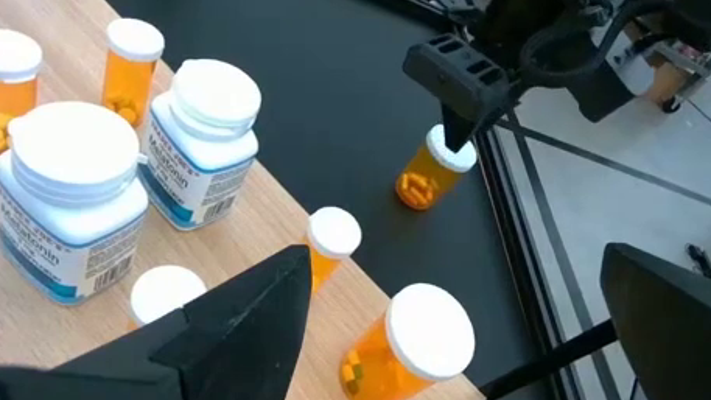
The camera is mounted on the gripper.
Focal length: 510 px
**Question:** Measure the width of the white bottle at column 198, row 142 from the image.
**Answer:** roughly 56 mm

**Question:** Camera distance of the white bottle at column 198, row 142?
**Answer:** roughly 233 mm

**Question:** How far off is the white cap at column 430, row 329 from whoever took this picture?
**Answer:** roughly 231 mm

